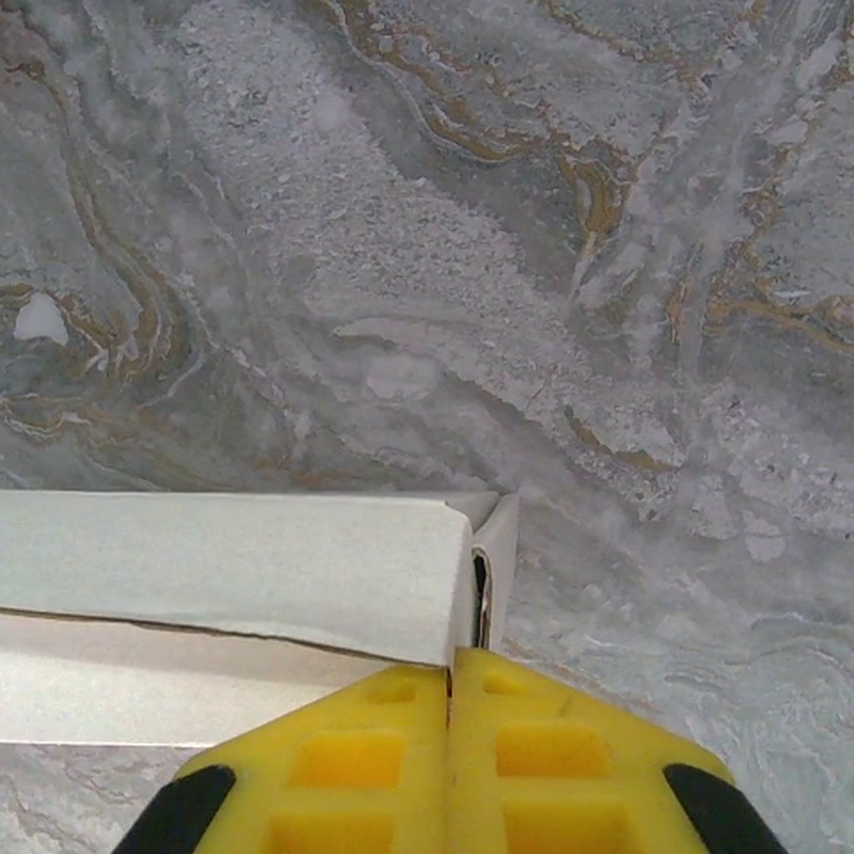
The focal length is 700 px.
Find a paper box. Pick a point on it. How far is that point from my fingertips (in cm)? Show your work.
Where the fingertips would meet: pixel (447, 690), depth ≈ 9.3 cm
Paper box: pixel (48, 618), depth ≈ 9.6 cm
Forward = object depth − fingertip depth = 9.6 − 9.3 = 0.3 cm
Right of the fingertips ≈ -5.5 cm
Down from the fingertips ≈ -0.9 cm
Straight-line distance = √(forward² + right² + down²) = √(0.3² + (-5.5)² + (-0.9)²) = 5.6 cm
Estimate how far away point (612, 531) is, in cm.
22.1
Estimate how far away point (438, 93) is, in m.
0.229
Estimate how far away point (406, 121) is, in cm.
23.0
